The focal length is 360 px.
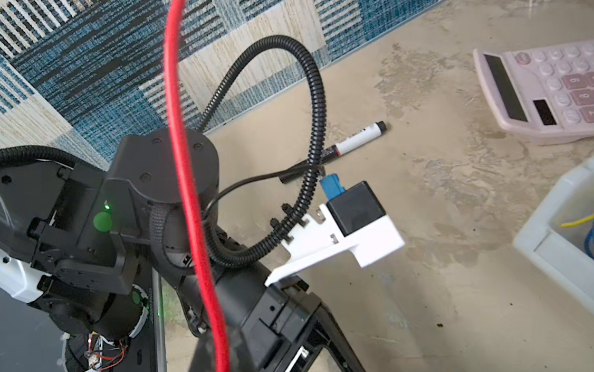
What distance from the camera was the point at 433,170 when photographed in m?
0.43

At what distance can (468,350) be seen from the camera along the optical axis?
0.34 meters

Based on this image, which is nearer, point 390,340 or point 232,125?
point 390,340

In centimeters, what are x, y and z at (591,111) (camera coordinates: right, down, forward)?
(26.6, -6.9, 39.4)

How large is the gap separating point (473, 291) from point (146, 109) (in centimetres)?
53.0

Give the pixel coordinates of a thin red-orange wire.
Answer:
[175, 103]

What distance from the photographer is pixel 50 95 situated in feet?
1.69

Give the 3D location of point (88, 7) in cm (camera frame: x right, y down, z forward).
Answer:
(-30.7, -24.7, 45.6)

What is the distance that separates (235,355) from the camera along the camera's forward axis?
0.276 ft

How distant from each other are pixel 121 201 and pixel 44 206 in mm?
73

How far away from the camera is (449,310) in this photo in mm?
356

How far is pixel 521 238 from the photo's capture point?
0.34 m

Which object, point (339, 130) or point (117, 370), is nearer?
point (117, 370)

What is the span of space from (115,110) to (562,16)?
25.59 inches

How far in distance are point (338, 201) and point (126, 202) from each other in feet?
0.45

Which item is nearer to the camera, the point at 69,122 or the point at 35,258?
the point at 35,258

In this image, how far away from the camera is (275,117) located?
0.57 metres

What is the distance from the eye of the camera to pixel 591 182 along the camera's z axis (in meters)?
0.31
